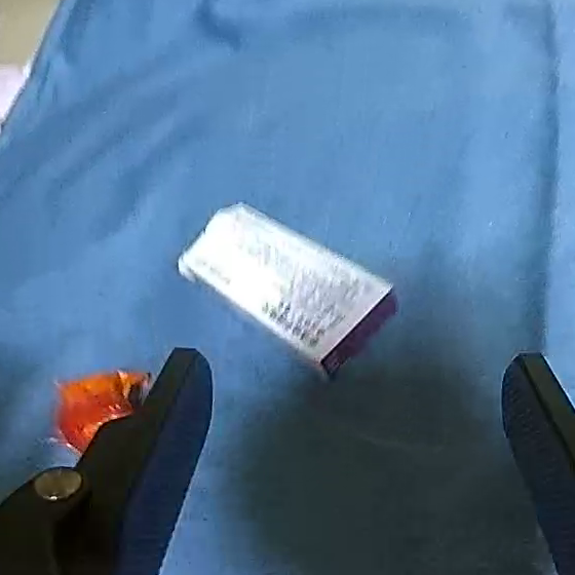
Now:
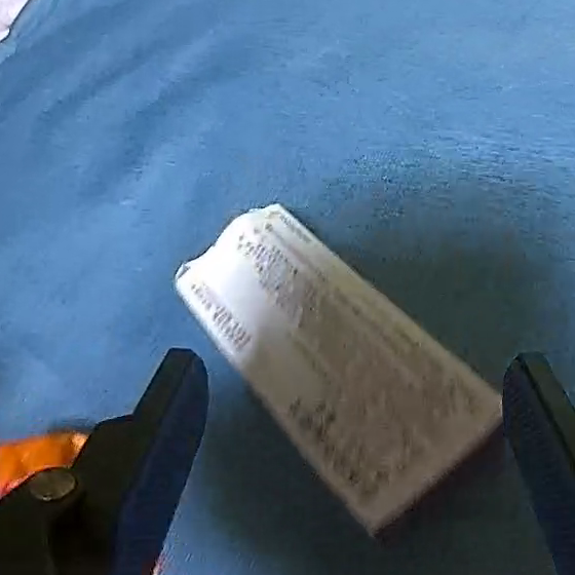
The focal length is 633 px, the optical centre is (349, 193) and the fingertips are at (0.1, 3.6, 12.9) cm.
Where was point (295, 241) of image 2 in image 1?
[260, 222]
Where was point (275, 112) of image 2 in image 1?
[230, 158]
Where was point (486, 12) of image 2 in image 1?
[375, 74]
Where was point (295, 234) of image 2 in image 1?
[258, 218]
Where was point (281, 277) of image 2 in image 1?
[257, 245]
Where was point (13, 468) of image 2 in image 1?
[79, 395]
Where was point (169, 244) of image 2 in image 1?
[170, 252]
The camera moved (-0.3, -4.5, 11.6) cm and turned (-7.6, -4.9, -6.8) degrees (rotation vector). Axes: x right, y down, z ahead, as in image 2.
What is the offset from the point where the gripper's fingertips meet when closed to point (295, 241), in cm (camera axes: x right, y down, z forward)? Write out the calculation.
Same point in image 1: (260, 222)
Lens distortion: small
Without the rotation = (260, 222) rotated by (7.6, 4.9, 6.8) degrees = (317, 131)
Shift in y = 131 - 241 = -110 px
Pixels from centre = 131 - 193 = -62 px
Depth = (focal length * move down - pixels from centre * move ahead) / shift = (633 * (-4.5) - (-62) * 11.6) / (-110) = (-2848.5 - (-719.2)) / (-110) = -2129.3 / (-110) = 19.4 cm
Right of the camera = (x - centre x) * depth / focal length = (295 - 349) * 19.4 / 633 = -1.7 cm
Down from the camera = (y - centre y) * depth / focal length = (241 - 193) * 19.4 / 633 = 1.5 cm
From the fingertips = (right, down, depth) - fingertips = (-1.7, 1.5, 19.4) - (0.1, 3.6, 12.9) = (-1.8, -2.1, 6.5) cm
Between the fingers? no
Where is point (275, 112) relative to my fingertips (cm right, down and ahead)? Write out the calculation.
Same point in image 1: (230, 158)
Lens distortion: small
Without the rotation = (230, 158) rotated by (7.6, 4.9, 6.8) degrees = (294, 63)
Shift in y = 63 - 112 = -49 px
Pixels from centre = 63 - 193 = -130 px
Depth = (focal length * move down - pixels from centre * move ahead) / shift = (633 * (-4.5) - (-130) * 11.6) / (-49) = (-2848.5 - (-1508)) / (-49) = -1340.5 / (-49) = 27.4 cm
Right of the camera = (x - centre x) * depth / focal length = (275 - 349) * 27.4 / 633 = -3.2 cm
Down from the camera = (y - centre y) * depth / focal length = (112 - 193) * 27.4 / 633 = -3.5 cm
From the fingertips = (right, down, depth) - fingertips = (-3.2, -3.5, 27.4) - (0.1, 3.6, 12.9) = (-3.3, -7.1, 14.5) cm
Between the fingers? no
